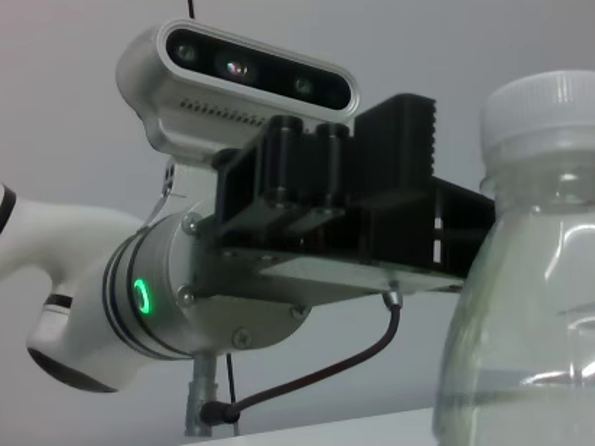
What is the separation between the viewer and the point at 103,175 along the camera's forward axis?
2.406ft

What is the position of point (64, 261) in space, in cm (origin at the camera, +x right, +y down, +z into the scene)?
(-11.1, 1.9, 42.9)

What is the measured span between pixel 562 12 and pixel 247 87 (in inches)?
21.89

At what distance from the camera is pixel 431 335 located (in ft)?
2.642

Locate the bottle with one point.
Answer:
(574, 388)

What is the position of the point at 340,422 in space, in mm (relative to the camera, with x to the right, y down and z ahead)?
(38, 178, 772)

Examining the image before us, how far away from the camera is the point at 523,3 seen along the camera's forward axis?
77.9 cm

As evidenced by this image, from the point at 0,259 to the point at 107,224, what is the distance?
0.051 meters

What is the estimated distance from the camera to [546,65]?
0.789 m

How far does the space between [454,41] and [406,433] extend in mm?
346

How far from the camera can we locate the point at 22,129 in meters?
0.718

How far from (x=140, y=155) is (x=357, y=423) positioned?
29.7 centimetres

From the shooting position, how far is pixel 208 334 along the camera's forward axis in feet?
0.967

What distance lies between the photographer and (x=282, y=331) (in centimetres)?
31.0

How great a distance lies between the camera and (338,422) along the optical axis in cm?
77.2
